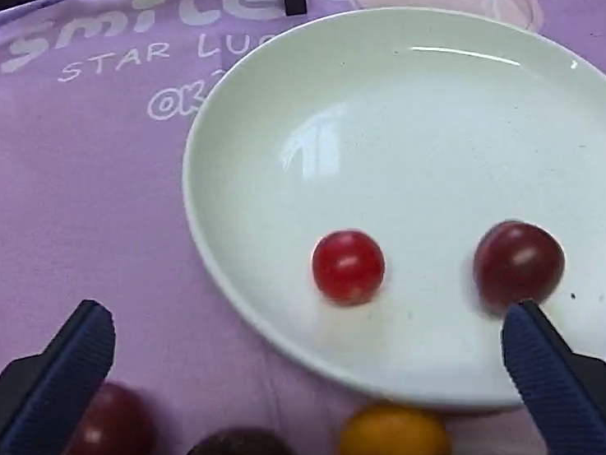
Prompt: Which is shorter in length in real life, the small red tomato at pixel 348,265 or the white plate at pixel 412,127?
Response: small red tomato

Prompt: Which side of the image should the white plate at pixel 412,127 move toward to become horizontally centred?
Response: left

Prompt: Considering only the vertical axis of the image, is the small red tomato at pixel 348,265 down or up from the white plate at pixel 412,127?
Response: down

